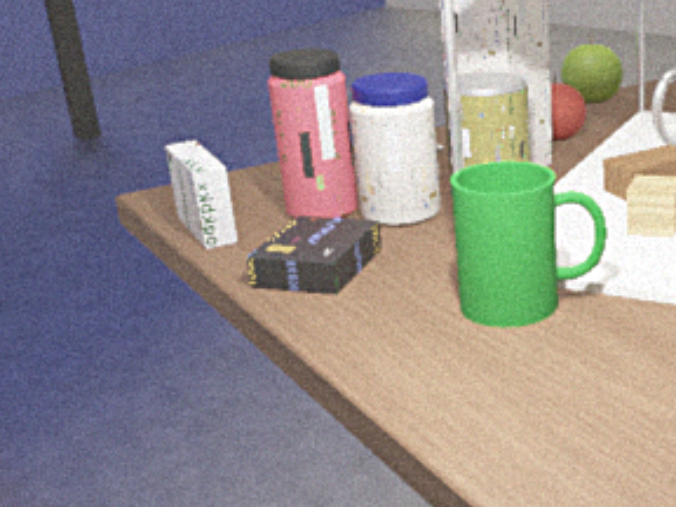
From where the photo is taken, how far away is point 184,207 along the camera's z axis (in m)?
0.957

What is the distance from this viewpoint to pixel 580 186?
3.109 feet

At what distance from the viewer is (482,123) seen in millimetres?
904

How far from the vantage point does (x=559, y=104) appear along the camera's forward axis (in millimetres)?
1072

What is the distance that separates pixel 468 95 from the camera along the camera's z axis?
89.9 centimetres

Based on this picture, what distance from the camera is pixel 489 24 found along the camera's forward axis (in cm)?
95.2

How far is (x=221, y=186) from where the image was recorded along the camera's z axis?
90.2 cm

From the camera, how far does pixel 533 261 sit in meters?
0.706
